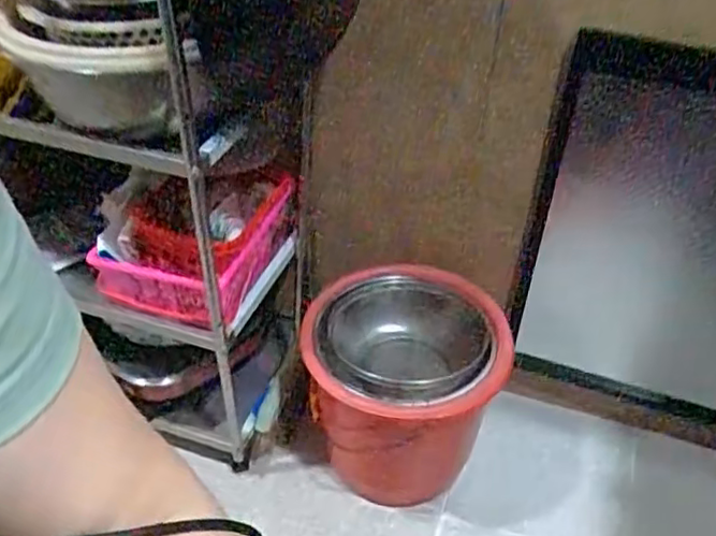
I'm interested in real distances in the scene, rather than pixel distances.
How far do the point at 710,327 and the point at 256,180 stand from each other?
809 millimetres

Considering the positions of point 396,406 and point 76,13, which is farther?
point 396,406

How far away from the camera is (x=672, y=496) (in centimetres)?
117.8

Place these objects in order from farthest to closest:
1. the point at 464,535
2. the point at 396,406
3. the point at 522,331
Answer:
the point at 522,331 → the point at 464,535 → the point at 396,406

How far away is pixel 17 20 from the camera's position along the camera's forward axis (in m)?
0.782

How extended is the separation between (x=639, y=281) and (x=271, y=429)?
70.3 cm

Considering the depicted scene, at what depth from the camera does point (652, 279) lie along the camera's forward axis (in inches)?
47.83

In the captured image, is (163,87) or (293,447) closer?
(163,87)

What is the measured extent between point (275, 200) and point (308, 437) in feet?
1.407

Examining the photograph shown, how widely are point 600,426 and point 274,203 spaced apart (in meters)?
0.738

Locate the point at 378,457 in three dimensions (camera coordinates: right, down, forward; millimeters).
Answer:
(35, 327, 1204)

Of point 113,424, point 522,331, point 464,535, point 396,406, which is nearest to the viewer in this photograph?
point 113,424

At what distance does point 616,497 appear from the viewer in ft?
3.948

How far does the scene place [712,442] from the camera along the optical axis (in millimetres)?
1226

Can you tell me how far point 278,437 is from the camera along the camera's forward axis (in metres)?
1.239

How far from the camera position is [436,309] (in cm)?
117.8

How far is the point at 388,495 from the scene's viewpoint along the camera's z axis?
1.216 meters

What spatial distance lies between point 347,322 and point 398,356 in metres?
0.106

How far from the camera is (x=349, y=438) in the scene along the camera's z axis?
1.209 metres

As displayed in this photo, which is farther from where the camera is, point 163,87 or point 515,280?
point 515,280

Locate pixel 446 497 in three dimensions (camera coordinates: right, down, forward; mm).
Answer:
(151, 394, 1189)

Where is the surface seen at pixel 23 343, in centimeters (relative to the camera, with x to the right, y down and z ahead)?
(-11.4, 2.6, 23.8)

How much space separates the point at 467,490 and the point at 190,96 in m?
0.850
